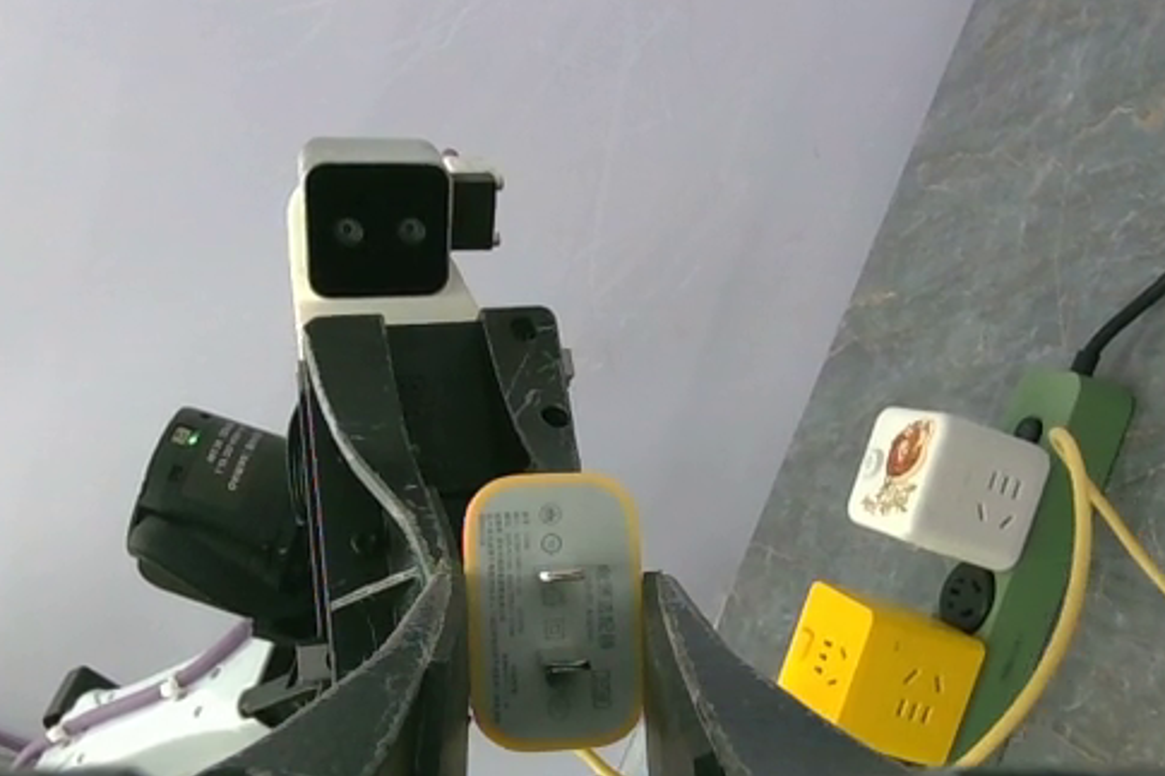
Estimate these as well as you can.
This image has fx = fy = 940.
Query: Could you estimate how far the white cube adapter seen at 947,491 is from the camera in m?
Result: Somewhere near 0.391 metres.
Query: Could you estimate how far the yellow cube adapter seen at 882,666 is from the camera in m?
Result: Somewhere near 0.398 metres.
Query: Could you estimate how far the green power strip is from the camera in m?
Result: Somewhere near 0.406 metres.
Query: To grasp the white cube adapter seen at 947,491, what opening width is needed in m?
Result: About 0.076 metres, judging by the image.
